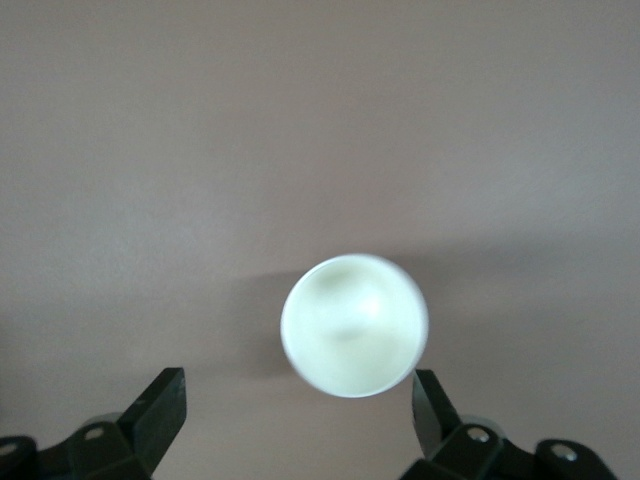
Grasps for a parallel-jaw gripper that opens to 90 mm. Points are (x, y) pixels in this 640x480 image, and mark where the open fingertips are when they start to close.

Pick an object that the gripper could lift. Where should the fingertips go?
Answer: [[280, 366], [427, 345]]

